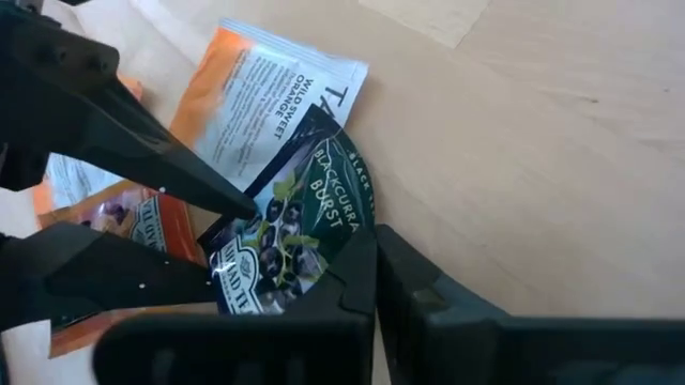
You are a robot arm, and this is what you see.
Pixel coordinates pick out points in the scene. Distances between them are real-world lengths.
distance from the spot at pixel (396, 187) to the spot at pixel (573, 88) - 5.7cm
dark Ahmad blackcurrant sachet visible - Y
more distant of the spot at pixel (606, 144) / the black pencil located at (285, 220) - not visible
